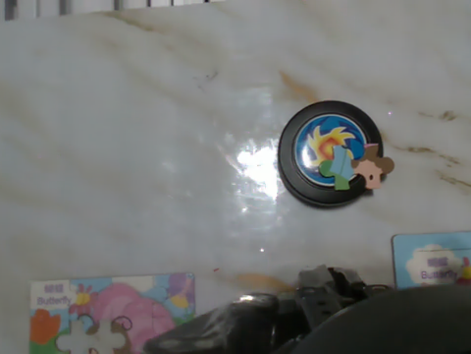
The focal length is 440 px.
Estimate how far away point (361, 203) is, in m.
0.331
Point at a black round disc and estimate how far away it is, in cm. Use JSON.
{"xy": [325, 152], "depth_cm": 30.8}
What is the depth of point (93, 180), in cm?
34.0
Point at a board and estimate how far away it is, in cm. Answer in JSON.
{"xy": [113, 310], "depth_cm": 32.6}
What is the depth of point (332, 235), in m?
0.329
